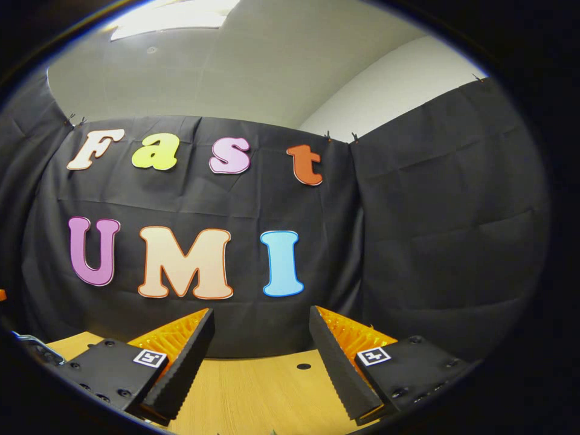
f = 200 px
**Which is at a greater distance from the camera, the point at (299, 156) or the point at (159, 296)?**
The point at (299, 156)

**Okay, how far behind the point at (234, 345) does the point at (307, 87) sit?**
112.5 cm

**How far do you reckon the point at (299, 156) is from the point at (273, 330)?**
95.0 cm

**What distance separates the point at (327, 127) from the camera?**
182.8 cm

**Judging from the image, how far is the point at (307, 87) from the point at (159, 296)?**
237.7 cm

